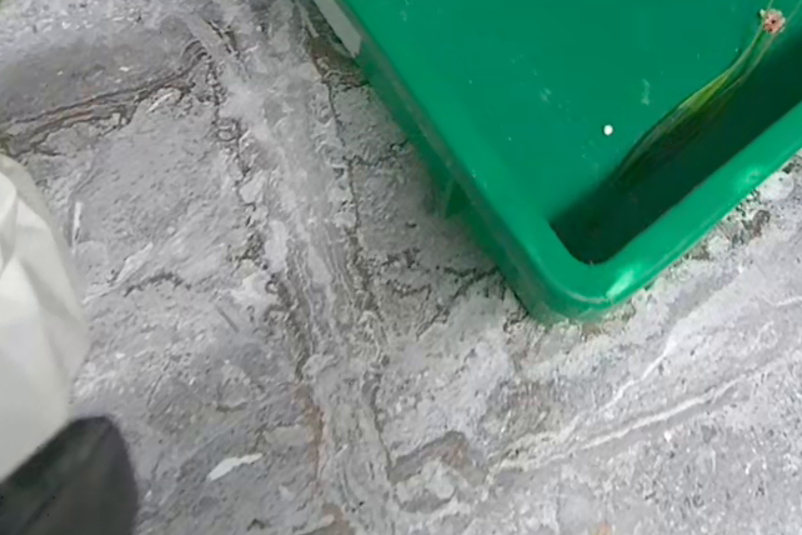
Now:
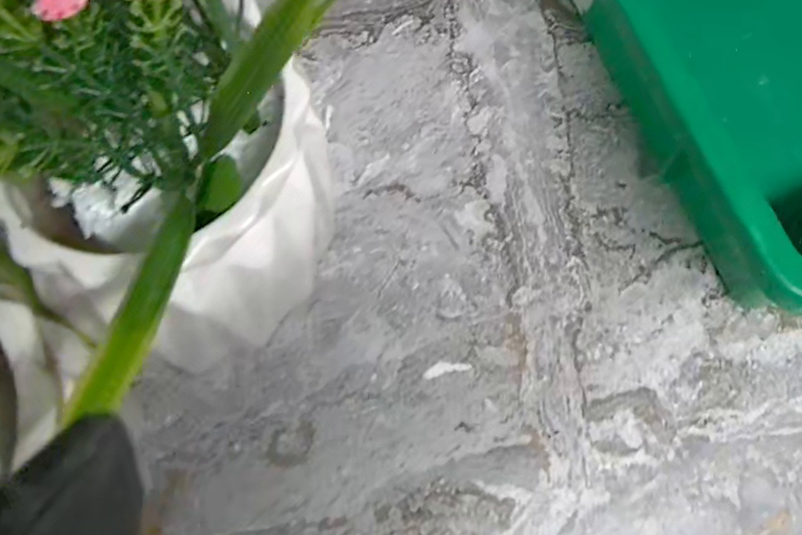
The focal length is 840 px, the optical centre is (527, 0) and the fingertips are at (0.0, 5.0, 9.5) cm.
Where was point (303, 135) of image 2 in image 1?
[16, 239]
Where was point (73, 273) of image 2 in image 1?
out of view
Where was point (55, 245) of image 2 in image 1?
out of view
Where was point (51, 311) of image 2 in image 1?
out of view
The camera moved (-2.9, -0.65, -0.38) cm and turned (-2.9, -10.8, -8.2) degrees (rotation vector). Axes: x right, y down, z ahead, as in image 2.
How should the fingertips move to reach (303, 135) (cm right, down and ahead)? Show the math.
Same point in image 1: (16, 239)
Lens distortion: small
Without the rotation = (16, 239) rotated by (2.9, 10.8, 8.2) degrees = (194, 118)
Disparity in x = 194 - 303 = -109 px
Pixels from centre = 194 - 527 = -333 px
Depth = (focal length * move right - pixels from centre * move ahead) / disparity = (840 * (-2.9) - (-333) * (-0.38)) / (-109) = (-2436 - 126.54) / (-109) = -2562.54 / (-109) = 23.5 cm
Right of the camera ~ -6.3 cm
Down from the camera ~ 3.5 cm
From the fingertips = (right, down, depth) - fingertips = (-6.3, 3.5, 23.5) - (0.0, 5.0, 9.5) = (-6.3, -1.5, 14.0) cm
Between the fingers? no
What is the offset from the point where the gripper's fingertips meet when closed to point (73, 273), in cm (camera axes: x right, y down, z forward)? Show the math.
Same point in image 1: out of view, so can't triangulate
Estimated depth ~ 20.0 cm
Right of the camera ~ -10.8 cm
Down from the camera ~ 6.1 cm
From the fingertips = (right, down, depth) - fingertips = (-10.8, 6.1, 20.0) - (0.0, 5.0, 9.5) = (-10.8, 1.1, 10.5) cm
Between the fingers? no
